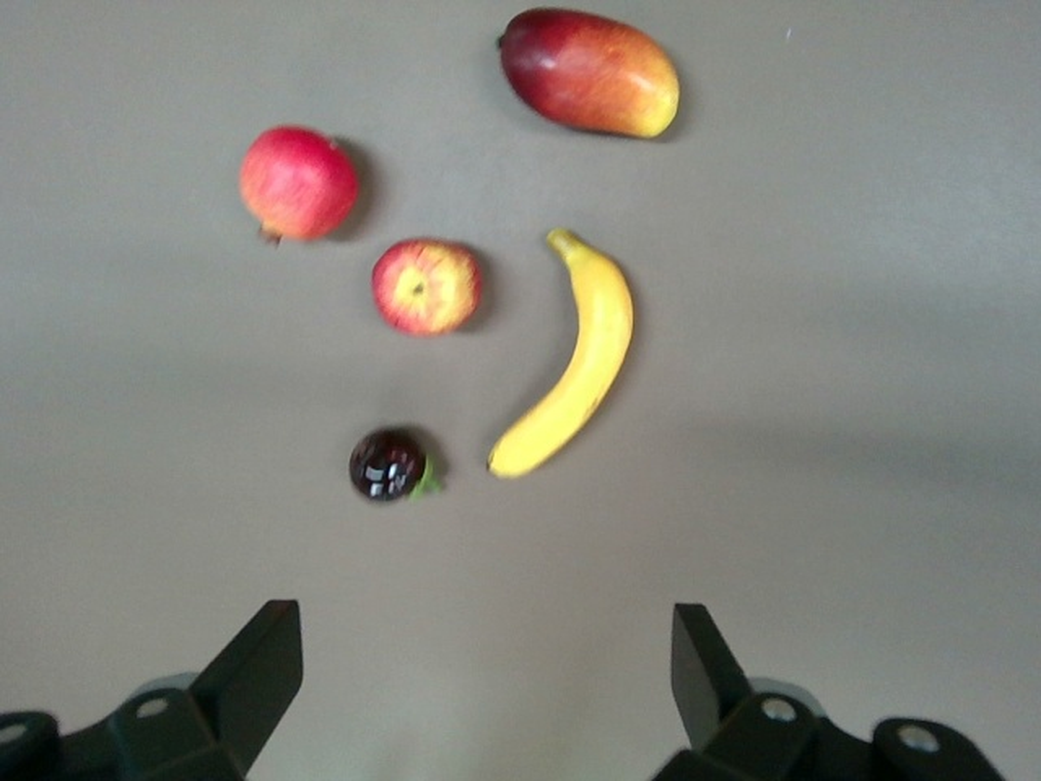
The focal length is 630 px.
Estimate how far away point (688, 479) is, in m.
0.489
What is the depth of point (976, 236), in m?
0.412
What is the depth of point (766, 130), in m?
0.422
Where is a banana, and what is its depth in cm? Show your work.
Location: (571, 368)
Opposite edges: (542, 464), (599, 251)
Size in the image = sqrt((599 - 542)^2 + (464 - 251)^2) = 220 px
True size ≈ 16.2 cm
Depth = focal length * true size / size in the image = 630 * 16.2 / 220 = 46.4 cm
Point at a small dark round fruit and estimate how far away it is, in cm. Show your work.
Location: (386, 464)
Opposite edges: (350, 466), (428, 466)
Size in the image = 428 - 350 = 78 px
True size ≈ 6.1 cm
Depth = focal length * true size / size in the image = 630 * 6.1 / 78 = 49.3 cm
